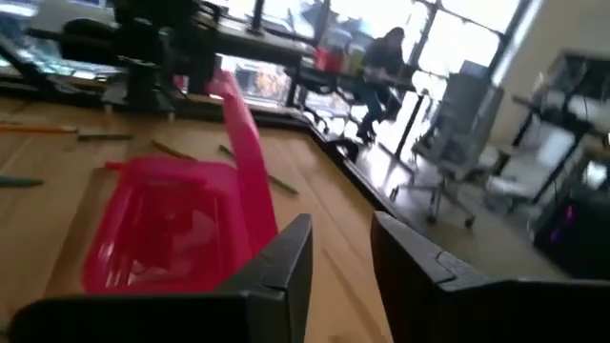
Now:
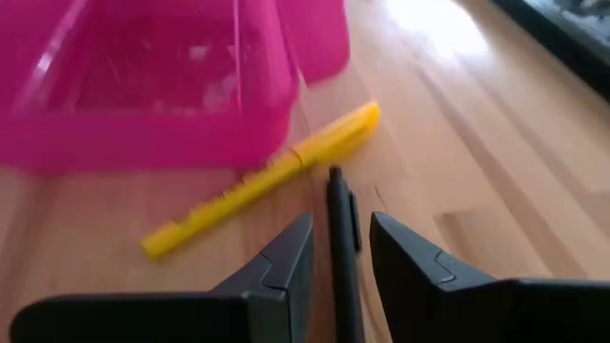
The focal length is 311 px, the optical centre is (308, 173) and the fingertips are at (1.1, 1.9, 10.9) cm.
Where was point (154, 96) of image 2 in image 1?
[165, 269]
